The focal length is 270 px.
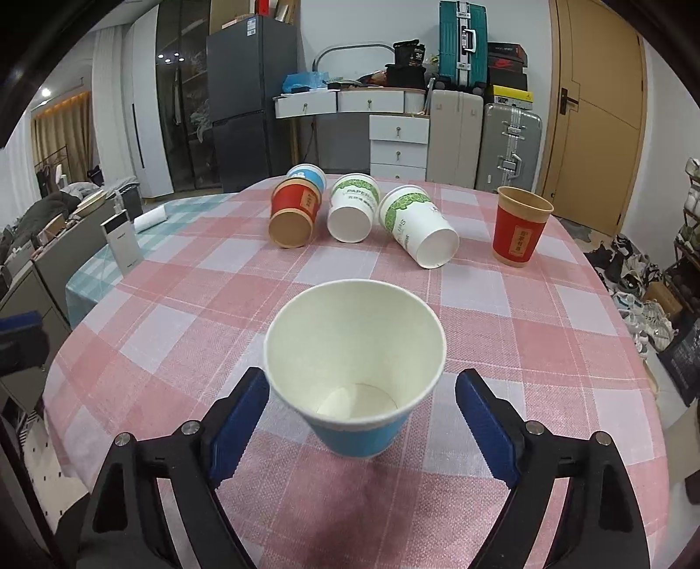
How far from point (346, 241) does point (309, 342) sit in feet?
0.727

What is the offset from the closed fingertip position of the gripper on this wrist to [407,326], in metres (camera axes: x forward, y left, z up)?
(0.000, -0.021, 0.025)

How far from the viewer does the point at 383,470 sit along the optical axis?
0.138 m

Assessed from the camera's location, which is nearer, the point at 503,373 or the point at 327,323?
the point at 327,323

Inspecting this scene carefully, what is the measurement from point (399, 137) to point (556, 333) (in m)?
1.533

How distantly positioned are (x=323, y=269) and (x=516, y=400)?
0.751 feet

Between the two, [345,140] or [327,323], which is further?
[345,140]

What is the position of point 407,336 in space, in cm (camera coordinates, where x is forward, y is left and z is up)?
(13.1, -2.3, -1.6)

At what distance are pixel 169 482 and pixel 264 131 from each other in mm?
1967

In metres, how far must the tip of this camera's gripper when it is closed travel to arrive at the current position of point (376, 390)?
0.052

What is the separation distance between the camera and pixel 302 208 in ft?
0.996

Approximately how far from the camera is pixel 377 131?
137.1 centimetres

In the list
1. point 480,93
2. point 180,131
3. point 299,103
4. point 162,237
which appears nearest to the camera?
point 162,237

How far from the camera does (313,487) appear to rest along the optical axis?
0.129 m

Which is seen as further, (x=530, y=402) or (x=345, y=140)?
(x=345, y=140)

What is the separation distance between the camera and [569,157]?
1.399m

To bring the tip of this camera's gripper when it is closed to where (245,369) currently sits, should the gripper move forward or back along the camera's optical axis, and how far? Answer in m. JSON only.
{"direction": "forward", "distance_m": 0.063}

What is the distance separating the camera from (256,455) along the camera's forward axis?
142mm

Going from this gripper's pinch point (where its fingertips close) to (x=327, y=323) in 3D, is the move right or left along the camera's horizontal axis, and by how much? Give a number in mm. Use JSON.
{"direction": "left", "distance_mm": 19}

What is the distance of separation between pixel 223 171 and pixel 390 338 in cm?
223.6

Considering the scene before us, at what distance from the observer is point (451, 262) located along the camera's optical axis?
30.1 cm

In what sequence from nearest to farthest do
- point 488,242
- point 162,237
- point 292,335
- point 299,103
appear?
point 292,335 < point 488,242 < point 162,237 < point 299,103

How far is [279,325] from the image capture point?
4.48 inches

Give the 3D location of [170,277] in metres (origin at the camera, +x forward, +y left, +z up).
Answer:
(0.292, 0.256, 0.035)

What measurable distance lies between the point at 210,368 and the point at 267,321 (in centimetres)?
6.8

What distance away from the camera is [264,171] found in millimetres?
1702

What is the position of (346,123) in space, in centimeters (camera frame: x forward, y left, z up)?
(177.3, 12.1, 141.8)
